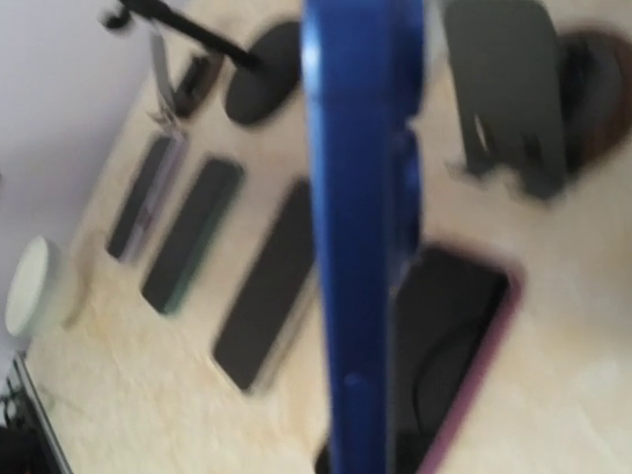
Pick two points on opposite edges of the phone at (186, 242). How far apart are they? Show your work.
Real size ≈ 14.3 cm
Endpoints: (154, 307), (229, 160)
Size in pixels = √((229 − 154)² + (307 − 160)²) = 165 px
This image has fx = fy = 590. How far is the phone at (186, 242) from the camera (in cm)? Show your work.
Distance from the camera = focal length × real size ÷ size in pixels = 590 × 14.3 ÷ 165 = 51.1 cm
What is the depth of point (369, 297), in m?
0.059
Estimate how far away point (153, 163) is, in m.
0.612
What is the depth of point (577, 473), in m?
0.221
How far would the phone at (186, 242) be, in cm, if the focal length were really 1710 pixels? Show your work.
Distance from the camera = focal length × real size ÷ size in pixels = 1710 × 14.3 ÷ 165 = 148.2 cm
